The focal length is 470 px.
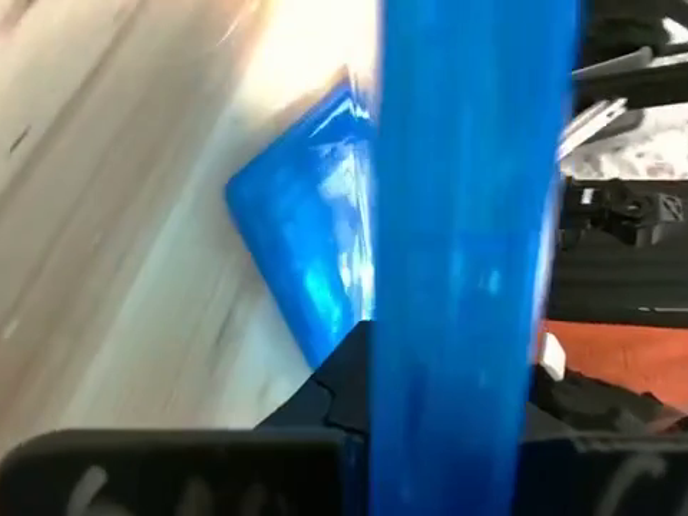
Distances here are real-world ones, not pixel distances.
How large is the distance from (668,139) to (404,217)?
9.262ft

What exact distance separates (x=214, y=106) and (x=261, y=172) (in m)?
0.024

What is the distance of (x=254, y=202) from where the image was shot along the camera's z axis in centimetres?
14.3

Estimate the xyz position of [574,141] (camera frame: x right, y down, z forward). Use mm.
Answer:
(269, -137, 540)

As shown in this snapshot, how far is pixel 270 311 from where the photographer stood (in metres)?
0.159

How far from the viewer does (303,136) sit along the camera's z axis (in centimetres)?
16.6

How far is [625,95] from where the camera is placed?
0.533 metres

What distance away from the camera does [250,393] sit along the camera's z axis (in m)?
0.150

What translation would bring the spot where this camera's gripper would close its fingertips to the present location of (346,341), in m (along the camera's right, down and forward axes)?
(-0.010, -0.003, -0.017)

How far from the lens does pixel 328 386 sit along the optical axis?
0.236ft

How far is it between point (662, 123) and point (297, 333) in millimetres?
2798

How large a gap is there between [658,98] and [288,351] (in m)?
0.560

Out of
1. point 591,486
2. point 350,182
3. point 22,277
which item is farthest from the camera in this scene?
point 350,182

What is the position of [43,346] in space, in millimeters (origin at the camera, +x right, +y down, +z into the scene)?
(-62, 18, 96)

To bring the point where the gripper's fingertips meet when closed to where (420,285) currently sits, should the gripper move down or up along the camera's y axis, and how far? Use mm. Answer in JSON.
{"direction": "up", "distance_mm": 17}

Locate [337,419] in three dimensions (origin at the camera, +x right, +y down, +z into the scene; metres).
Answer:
(-0.001, 0.022, 0.062)

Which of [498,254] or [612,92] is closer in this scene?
[498,254]

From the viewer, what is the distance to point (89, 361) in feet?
0.341

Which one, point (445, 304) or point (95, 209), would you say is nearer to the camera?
point (445, 304)

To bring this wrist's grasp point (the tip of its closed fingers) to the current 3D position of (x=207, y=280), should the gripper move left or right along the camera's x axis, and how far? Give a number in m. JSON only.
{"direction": "left", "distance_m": 0.050}

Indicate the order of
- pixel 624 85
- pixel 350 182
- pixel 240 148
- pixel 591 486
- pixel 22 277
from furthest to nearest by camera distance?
pixel 624 85, pixel 350 182, pixel 240 148, pixel 22 277, pixel 591 486

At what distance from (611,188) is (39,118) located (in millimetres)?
803

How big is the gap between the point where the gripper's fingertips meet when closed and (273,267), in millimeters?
57

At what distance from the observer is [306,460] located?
35mm

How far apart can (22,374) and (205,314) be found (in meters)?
0.049

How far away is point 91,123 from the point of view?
10.4 cm

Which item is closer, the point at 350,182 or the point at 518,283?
the point at 518,283
